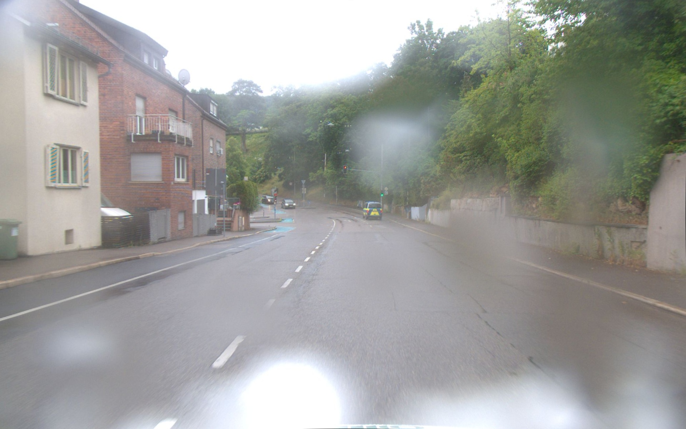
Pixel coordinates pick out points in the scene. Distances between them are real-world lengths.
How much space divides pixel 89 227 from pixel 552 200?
54.7 feet

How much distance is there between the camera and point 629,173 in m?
14.5

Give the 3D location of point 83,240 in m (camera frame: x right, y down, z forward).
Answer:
(-9.14, 0.96, 19.90)

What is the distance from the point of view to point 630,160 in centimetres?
1424

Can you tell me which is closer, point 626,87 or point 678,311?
point 678,311

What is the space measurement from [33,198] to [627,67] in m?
17.0

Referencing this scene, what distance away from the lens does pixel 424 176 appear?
5739 cm

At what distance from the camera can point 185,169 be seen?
100 ft

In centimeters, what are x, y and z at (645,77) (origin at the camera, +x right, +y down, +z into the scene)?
(727, -311, 1414)

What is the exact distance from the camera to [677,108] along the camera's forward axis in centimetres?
1303

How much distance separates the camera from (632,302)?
32.9ft

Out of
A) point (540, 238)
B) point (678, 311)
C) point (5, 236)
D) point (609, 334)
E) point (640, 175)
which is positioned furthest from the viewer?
point (540, 238)

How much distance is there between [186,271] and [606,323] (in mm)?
9549

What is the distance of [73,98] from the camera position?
1957 centimetres

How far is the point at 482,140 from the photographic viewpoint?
36551 mm

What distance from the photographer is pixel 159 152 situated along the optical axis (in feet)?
90.3

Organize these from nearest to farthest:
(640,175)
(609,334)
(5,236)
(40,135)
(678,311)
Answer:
(609,334) → (678,311) → (640,175) → (5,236) → (40,135)

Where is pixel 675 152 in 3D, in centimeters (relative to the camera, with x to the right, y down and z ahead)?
(760, -131, 1340)

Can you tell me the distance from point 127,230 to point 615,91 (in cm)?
1769

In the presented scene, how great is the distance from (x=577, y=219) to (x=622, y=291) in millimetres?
8778

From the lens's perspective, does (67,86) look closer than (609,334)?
No

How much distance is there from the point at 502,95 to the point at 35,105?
23.6 m

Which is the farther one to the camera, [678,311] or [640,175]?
[640,175]
